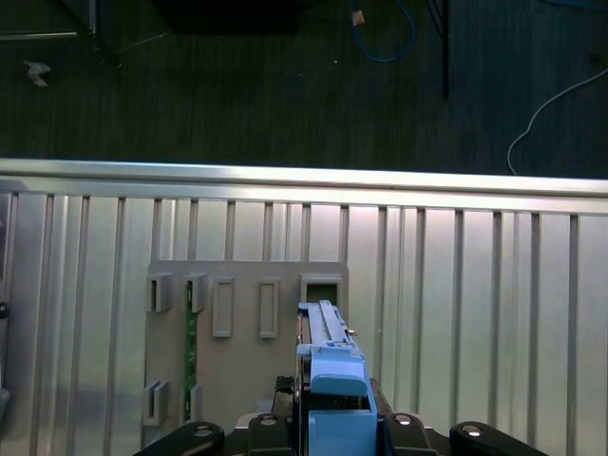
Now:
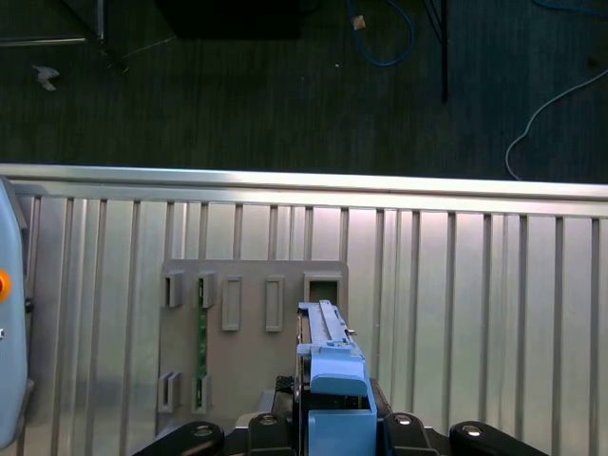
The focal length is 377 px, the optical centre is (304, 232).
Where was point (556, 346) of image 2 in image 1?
[570, 353]
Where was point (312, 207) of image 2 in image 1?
[309, 204]
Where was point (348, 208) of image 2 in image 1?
[348, 205]
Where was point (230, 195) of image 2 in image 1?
[222, 191]
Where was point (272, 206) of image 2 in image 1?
[266, 203]
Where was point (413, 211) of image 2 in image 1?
[418, 208]
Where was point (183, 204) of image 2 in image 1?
[172, 201]
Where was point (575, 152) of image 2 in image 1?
[578, 150]
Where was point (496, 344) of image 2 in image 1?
[506, 351]
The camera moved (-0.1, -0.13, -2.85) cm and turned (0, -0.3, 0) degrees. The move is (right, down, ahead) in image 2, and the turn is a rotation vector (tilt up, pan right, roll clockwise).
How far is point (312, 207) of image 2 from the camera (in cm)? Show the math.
In image 1: (309, 204)
Lens distortion: small
With the camera's turn undone = (309, 204) rotated by (0, 0.3, 0) degrees = (311, 204)
Shift in y = 204 − 207 = -3 px, too small to triangulate
Estimated depth ≈ 42.6 cm
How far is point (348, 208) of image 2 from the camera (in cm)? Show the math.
In image 1: (348, 205)
Lens distortion: small
With the camera's turn undone = (348, 205) rotated by (0, 0.3, 0) degrees = (350, 205)
Shift in y = 205 − 208 = -3 px, too small to triangulate
Estimated depth ≈ 42.5 cm
